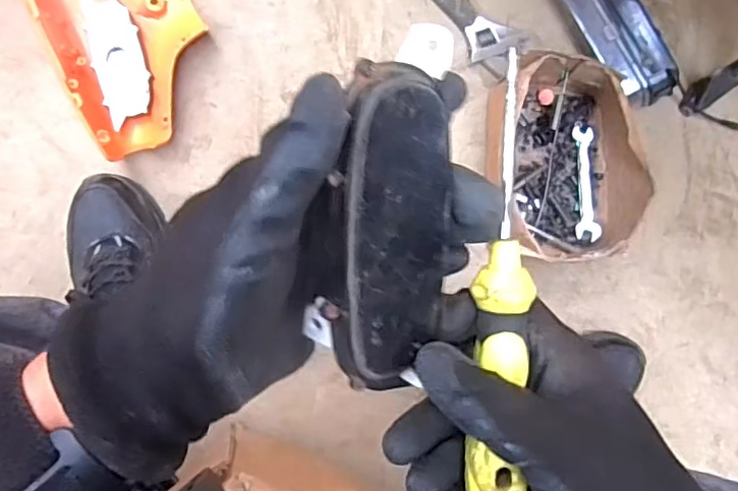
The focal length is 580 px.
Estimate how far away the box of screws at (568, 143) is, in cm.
66.2
